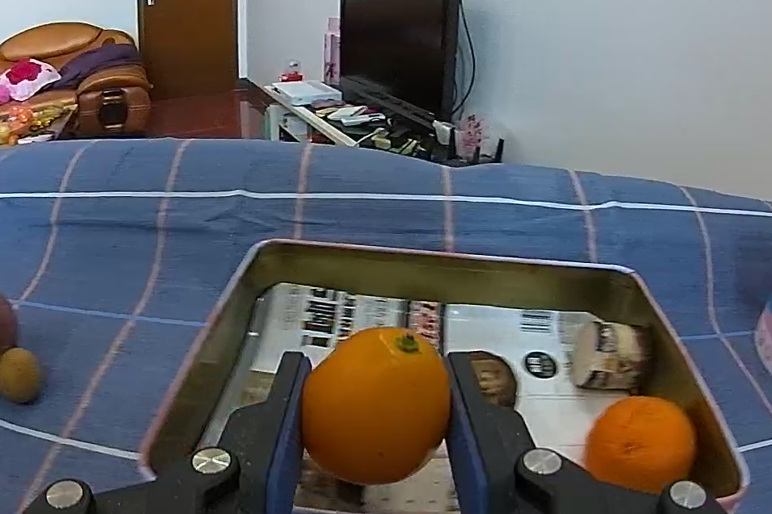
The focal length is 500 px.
- the orange near (375, 401) measured width: 30 mm
- more distant of the checked blue cloth near (165, 208) / the yellow-brown round fruit near (17, 375): The checked blue cloth
